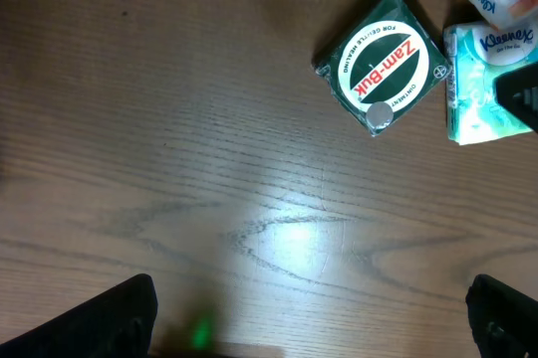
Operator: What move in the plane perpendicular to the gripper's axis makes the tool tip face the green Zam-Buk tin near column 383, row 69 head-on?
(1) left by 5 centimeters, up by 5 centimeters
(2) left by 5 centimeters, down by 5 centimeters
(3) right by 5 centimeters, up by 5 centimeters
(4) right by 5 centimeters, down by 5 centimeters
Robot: 3
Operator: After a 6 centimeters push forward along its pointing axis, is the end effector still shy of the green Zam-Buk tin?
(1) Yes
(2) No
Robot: 1
